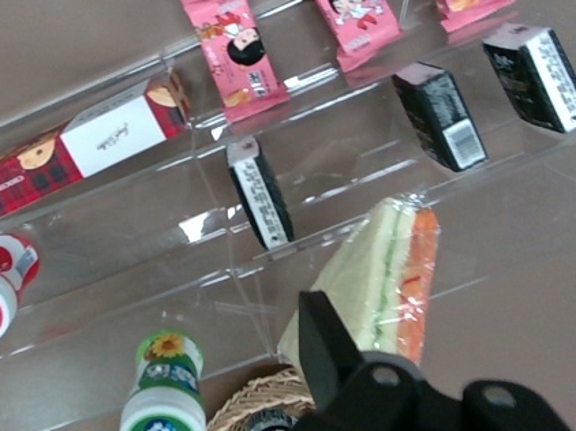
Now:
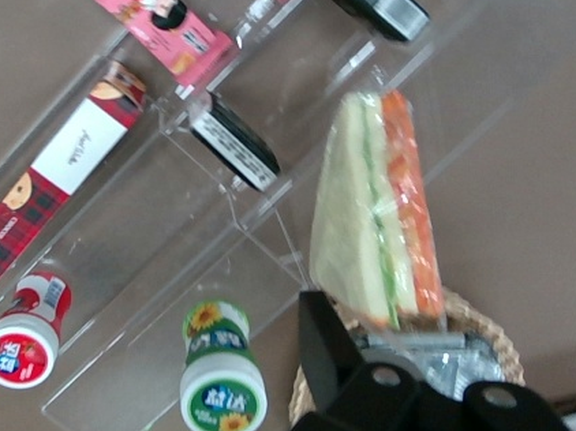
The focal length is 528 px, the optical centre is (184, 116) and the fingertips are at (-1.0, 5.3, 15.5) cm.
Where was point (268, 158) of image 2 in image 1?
[286, 222]
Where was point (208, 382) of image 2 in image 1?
[156, 414]
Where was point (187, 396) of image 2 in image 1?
[131, 421]
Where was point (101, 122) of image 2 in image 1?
[146, 123]
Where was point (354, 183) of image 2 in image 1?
[368, 283]
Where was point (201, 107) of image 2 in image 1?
[244, 148]
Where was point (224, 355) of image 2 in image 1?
[179, 392]
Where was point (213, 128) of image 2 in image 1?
[251, 175]
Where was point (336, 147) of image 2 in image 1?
[360, 242]
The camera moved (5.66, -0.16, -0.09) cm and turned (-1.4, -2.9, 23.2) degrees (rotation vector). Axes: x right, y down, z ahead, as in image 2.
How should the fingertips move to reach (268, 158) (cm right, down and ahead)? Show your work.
In image 1: (286, 222)
Lens distortion: small
Corrected for the turn = (286, 222) rotated by (1.4, 2.9, -23.2) degrees = (344, 156)
Disparity in x = 344 - 268 = 76 px
Pixels from centre = 344 - 184 = 160 px
Depth = (focal length · move right - pixels from centre · move ahead) / disparity = (528 · 5.66 - 160 · (-0.09)) / 76 = (2988.48 - (-14.4)) / 76 = 3002.88 / 76 = 39.5 cm
Right of the camera = (x - centre x) · depth / focal length = (268 - 184) · 39.5 / 528 = 6.3 cm
Down from the camera = (y - centre y) · depth / focal length = (158 - 116) · 39.5 / 528 = 3.1 cm
Offset = (right, down, depth) - fingertips = (6.3, 3.1, 39.5) - (-1.0, 5.3, 15.5) = (7.3, -2.2, 24.0) cm
Between the fingers? no
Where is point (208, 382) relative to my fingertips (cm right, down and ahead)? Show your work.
In image 1: (156, 414)
Lens distortion: small
Corrected for the turn = (156, 414) rotated by (1.4, 2.9, -23.2) degrees = (298, 381)
Disparity in x = 298 - 208 = 90 px
Pixels from centre = 298 - 184 = 114 px
Depth = (focal length · move right - pixels from centre · move ahead) / disparity = (528 · 5.66 - 114 · (-0.09)) / 90 = (2988.48 - (-10.26)) / 90 = 2998.74 / 90 = 33.3 cm
Right of the camera = (x - centre x) · depth / focal length = (208 - 184) · 33.3 / 528 = 1.5 cm
Down from the camera = (y - centre y) · depth / focal length = (382 - 116) · 33.3 / 528 = 16.8 cm
Offset = (right, down, depth) - fingertips = (1.5, 16.8, 33.3) - (-1.0, 5.3, 15.5) = (2.5, 11.5, 17.8) cm
Between the fingers? no
